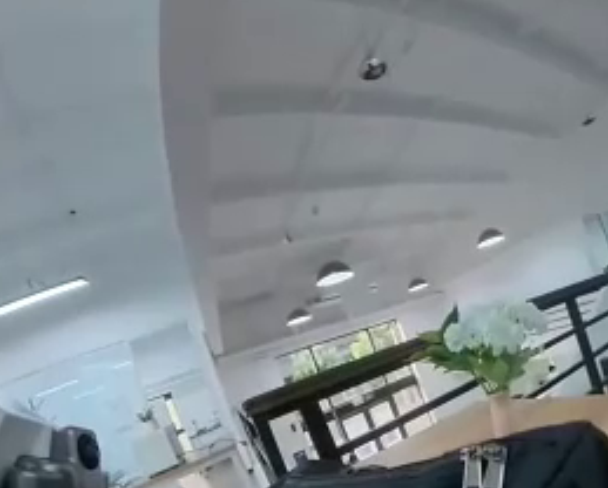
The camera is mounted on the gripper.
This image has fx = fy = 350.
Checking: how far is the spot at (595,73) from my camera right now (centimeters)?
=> 349.7 centimeters
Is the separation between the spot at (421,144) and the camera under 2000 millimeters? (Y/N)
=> N
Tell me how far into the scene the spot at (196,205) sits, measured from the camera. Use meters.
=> 2.269 meters
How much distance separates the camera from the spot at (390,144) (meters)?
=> 4.724 meters
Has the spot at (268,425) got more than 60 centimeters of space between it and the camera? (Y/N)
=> Y
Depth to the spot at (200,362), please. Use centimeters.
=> 531.0 centimeters
